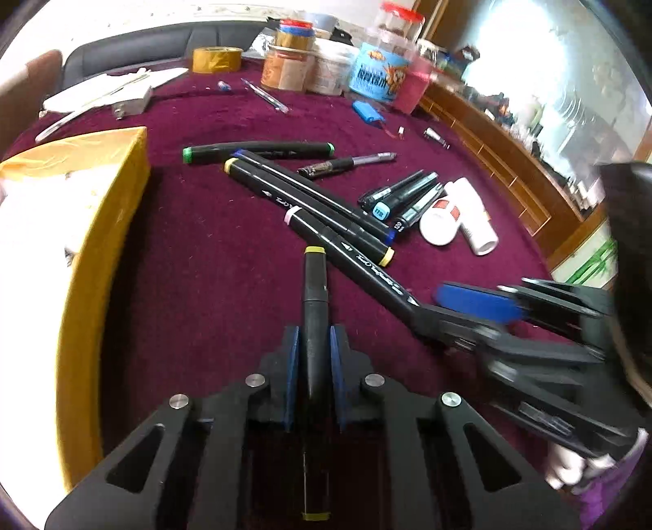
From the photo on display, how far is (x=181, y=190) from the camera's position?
0.544 feet

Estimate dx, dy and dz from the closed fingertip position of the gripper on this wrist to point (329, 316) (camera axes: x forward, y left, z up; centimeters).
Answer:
(0.0, -0.8, 0.9)

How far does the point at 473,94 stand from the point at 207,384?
1.414 m

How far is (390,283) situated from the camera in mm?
152

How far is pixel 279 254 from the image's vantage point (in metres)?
0.157

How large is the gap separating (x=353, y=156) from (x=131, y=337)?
26.5cm

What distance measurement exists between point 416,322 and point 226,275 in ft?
0.383

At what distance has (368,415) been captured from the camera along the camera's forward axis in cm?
6.7

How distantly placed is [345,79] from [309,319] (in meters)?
0.444

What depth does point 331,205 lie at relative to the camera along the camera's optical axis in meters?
0.179

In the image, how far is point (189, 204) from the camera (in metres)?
0.160

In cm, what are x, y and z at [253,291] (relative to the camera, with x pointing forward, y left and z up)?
(13.8, 3.4, -1.3)

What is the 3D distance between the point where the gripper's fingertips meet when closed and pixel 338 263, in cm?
5.0

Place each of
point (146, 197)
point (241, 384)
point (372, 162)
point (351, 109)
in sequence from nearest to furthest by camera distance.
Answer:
point (241, 384)
point (146, 197)
point (372, 162)
point (351, 109)

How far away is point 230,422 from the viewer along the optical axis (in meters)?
0.058

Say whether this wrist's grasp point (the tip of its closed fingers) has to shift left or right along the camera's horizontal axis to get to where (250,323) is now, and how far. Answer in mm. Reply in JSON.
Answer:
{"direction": "left", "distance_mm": 33}

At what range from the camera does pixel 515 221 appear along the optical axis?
0.317 meters

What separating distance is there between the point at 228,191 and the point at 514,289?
0.213m

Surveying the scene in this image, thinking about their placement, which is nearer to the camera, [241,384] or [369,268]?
[241,384]

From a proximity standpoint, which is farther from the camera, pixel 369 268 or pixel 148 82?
pixel 148 82

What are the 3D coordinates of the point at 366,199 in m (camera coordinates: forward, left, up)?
(0.206, -0.045, 0.058)

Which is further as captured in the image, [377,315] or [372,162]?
[372,162]

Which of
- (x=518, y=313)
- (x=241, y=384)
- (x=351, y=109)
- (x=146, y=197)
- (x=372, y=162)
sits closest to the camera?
(x=241, y=384)

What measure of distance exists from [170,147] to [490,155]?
1.082 meters

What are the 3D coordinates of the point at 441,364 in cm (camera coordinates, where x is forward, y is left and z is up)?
(14.2, -8.4, -6.4)

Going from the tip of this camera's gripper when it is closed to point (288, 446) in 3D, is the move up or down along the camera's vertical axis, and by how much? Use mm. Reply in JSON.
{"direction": "down", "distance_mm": 48}

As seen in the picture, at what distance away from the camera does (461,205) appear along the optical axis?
0.236m
